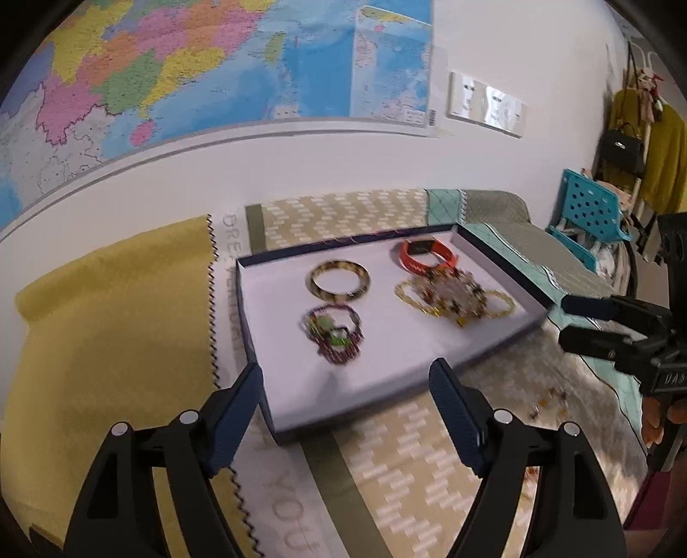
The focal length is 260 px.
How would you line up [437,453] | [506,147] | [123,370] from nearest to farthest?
[437,453] → [123,370] → [506,147]

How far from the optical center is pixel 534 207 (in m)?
0.60

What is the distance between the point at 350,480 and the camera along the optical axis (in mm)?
135

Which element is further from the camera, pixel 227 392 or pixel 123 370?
pixel 123 370

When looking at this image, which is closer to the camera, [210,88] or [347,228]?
[210,88]

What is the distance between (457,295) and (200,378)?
9.73 inches

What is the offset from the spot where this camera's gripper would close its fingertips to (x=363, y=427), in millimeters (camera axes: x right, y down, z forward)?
(14, 54, 33)

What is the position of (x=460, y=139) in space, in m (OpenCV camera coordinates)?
(0.213, -0.288, 0.384)

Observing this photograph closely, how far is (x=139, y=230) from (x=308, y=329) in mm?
283

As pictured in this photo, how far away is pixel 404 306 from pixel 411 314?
12 mm

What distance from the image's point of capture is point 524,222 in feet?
1.48

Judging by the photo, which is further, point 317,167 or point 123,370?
point 317,167

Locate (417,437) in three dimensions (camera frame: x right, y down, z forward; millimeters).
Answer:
(50, 97, 158)

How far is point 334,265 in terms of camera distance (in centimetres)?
28.8

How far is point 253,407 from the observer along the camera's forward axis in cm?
9.7

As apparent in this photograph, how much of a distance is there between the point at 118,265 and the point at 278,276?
0.788ft

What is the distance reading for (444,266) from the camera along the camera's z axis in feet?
0.90

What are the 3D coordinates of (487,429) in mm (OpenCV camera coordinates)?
(47, 43, 68)

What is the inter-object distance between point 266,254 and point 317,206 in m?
0.13

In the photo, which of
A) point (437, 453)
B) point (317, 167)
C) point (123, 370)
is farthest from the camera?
point (317, 167)

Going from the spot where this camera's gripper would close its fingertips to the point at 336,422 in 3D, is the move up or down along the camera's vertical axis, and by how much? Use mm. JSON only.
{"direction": "down", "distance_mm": 44}

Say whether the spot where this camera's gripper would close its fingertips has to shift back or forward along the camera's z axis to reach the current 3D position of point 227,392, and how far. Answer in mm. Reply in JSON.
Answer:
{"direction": "back", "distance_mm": 43}

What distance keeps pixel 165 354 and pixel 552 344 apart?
1.273 ft

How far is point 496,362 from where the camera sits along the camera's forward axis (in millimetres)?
205

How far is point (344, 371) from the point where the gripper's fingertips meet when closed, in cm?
6.9

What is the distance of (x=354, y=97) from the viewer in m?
0.29

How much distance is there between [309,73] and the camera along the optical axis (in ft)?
0.80
